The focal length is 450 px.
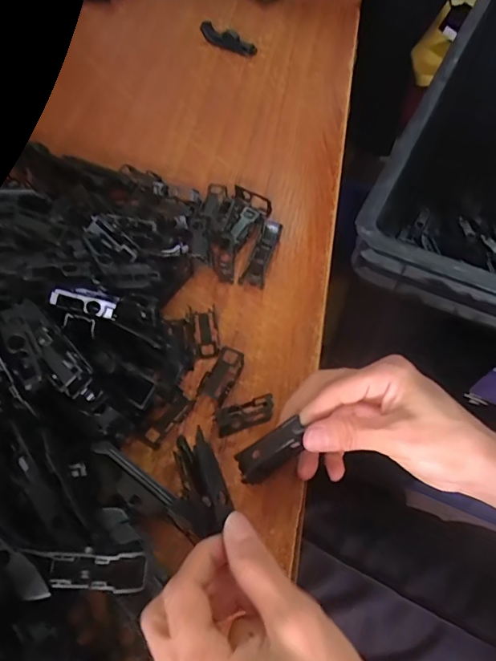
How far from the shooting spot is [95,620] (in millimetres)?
239

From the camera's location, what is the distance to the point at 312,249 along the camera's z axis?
1.239 ft

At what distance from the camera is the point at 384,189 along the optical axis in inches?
15.00

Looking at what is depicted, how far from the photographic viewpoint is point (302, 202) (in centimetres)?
40.5

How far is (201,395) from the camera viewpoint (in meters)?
0.30

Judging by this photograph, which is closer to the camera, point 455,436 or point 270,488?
point 455,436

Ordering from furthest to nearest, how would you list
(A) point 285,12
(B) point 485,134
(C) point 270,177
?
(B) point 485,134 → (A) point 285,12 → (C) point 270,177

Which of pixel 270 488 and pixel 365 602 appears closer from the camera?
pixel 270 488

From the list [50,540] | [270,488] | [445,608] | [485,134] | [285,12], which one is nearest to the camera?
[50,540]

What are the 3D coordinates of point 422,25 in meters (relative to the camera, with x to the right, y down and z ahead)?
(0.327, -0.572, 0.851)

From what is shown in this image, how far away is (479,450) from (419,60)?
89.3 centimetres

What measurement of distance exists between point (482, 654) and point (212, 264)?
342mm

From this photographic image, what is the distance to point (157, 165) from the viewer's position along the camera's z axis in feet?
1.44

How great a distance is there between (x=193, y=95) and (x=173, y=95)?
0.02 metres

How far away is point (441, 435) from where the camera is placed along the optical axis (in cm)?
24.5

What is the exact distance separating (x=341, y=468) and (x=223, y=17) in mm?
575

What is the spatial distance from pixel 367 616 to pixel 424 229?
56.5cm

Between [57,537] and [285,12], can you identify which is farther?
[285,12]

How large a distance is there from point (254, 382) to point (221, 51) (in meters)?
0.42

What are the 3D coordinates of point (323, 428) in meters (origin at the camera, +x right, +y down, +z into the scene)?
(0.043, 0.055, 0.256)

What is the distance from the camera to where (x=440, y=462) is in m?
0.24

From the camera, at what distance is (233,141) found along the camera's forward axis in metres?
0.46

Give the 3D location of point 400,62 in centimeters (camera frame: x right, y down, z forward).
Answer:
(30.4, -53.2, 90.3)
